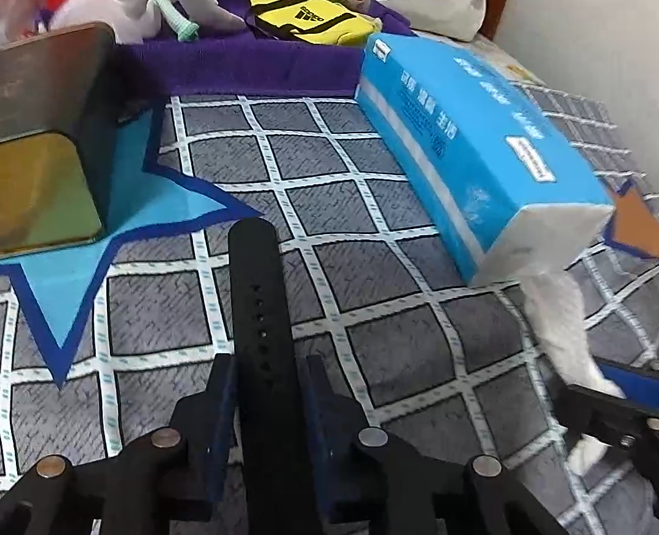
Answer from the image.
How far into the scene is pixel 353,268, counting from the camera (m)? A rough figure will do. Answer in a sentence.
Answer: In camera coordinates, pixel 353,268 has a depth of 0.16 metres.
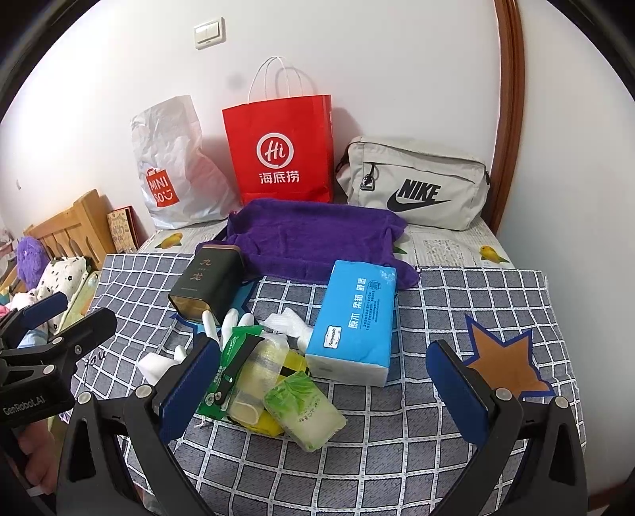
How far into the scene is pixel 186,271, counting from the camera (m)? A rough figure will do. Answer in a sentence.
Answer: In camera coordinates, pixel 186,271 has a depth of 0.34 metres.
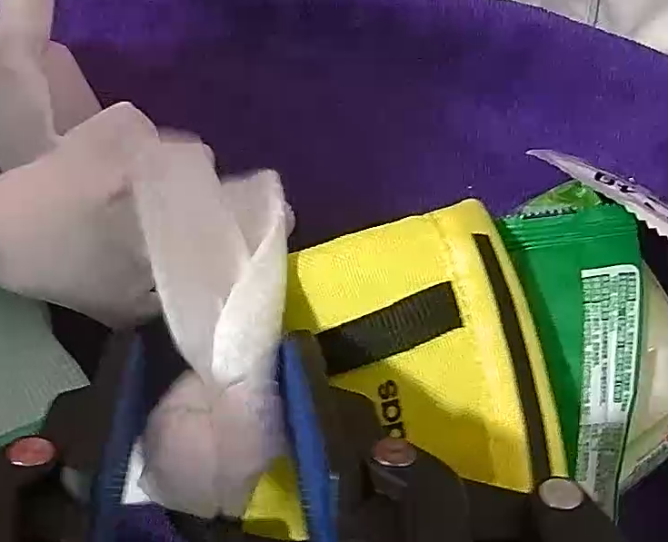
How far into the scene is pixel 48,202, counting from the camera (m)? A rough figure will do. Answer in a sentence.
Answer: In camera coordinates, pixel 48,202 has a depth of 0.12 metres.
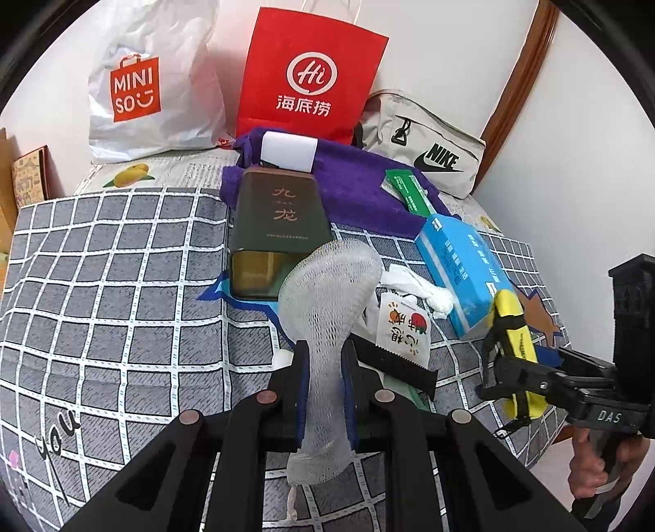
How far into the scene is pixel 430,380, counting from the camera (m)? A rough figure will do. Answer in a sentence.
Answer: In camera coordinates, pixel 430,380 has a depth of 0.18 metres.
